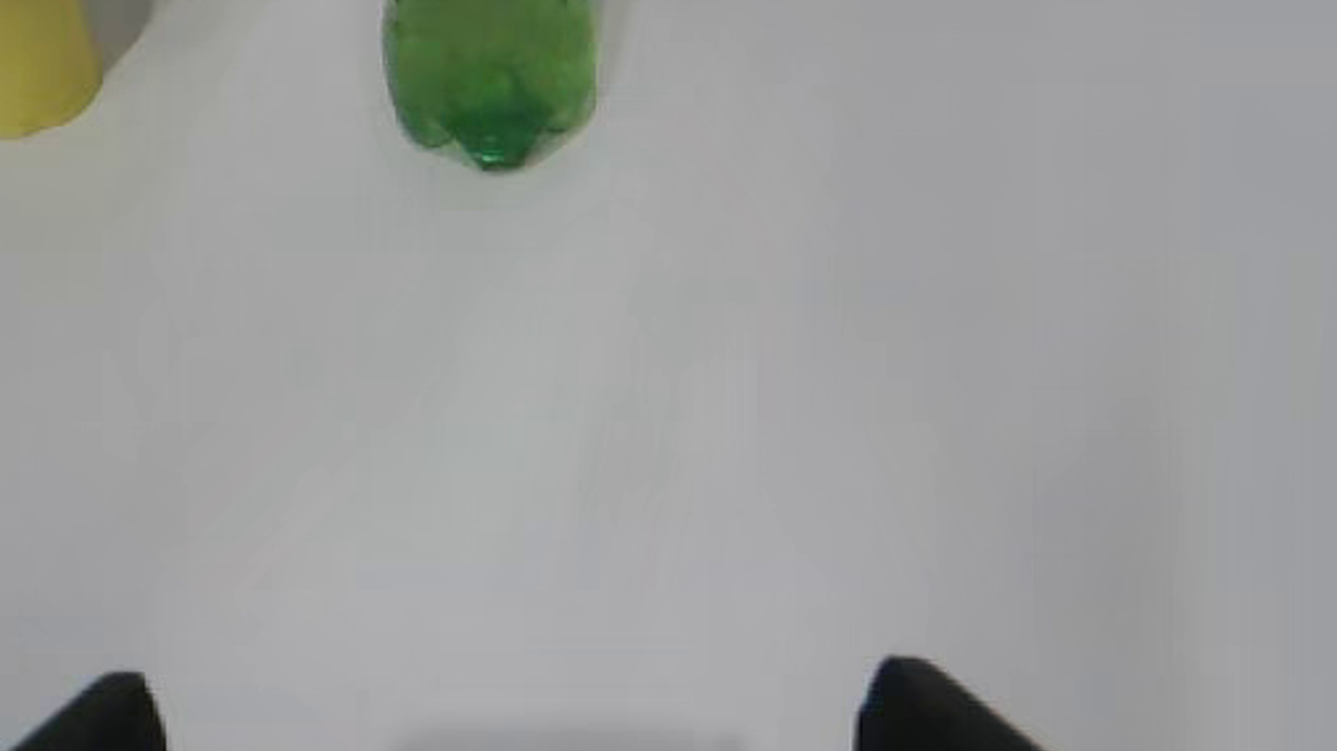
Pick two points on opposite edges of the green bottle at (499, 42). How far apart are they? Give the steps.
Real size ~ 5.4 cm
Opposite edges: (386, 42), (594, 42)
Size in pixels = 594 - 386 = 208 px
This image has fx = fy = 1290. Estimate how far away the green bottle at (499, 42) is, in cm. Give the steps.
Distance = focal length * real size / size in pixels = 1290 * 5.4 / 208 = 33.5 cm
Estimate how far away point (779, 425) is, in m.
0.294
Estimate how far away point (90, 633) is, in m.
0.274
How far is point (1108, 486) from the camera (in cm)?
28.2
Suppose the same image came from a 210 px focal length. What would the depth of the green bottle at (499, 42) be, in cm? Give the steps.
Distance = focal length * real size / size in pixels = 210 * 5.4 / 208 = 5.5 cm
